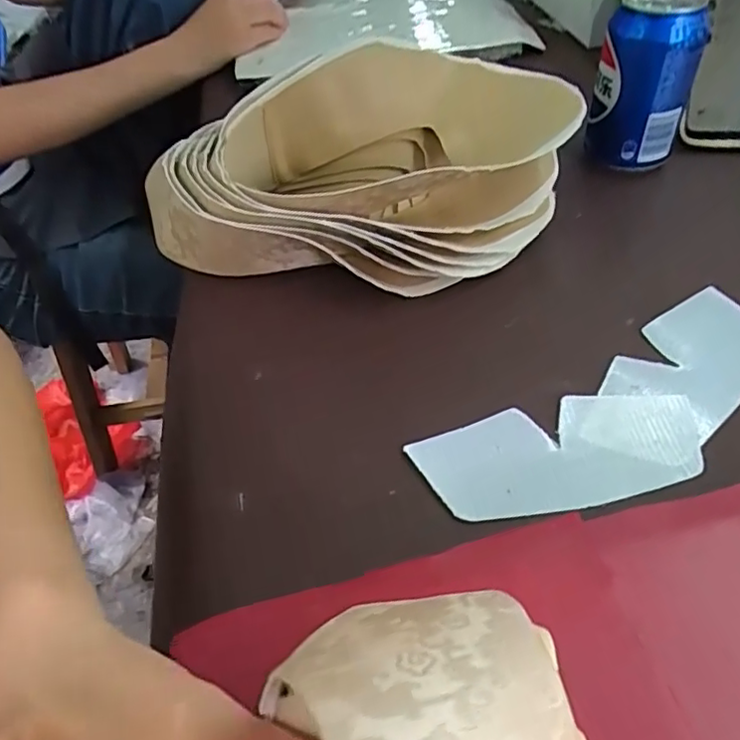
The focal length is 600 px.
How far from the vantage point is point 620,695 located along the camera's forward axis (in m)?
0.203

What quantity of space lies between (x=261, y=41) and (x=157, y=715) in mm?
712

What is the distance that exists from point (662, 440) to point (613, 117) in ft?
0.891

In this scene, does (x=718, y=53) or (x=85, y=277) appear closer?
(x=718, y=53)

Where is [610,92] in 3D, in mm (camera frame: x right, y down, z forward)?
(176, -204, 440)

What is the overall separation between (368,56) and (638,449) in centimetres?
31.0

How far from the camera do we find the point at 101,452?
1.105 metres

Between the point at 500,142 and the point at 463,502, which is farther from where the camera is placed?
the point at 500,142

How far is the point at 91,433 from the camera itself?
1075 mm

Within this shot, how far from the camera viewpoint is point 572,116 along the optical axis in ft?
1.288

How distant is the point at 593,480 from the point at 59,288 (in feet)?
2.087

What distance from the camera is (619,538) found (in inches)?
9.65

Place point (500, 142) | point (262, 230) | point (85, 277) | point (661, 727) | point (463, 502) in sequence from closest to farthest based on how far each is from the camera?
point (661, 727) < point (463, 502) < point (262, 230) < point (500, 142) < point (85, 277)

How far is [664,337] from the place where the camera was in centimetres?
34.7

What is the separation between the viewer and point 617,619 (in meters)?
0.221

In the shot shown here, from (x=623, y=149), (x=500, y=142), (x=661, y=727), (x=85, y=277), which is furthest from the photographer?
(x=85, y=277)

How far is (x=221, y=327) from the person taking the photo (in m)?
0.436

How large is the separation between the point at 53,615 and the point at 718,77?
0.575 metres

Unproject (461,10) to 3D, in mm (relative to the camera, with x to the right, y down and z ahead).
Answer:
(129, -509, 847)

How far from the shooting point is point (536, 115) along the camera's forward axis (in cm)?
39.4

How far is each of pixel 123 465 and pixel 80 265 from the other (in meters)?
0.594

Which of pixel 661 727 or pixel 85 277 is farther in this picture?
pixel 85 277

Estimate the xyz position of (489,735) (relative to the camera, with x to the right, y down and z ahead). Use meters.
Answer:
(0.024, 0.073, 0.120)
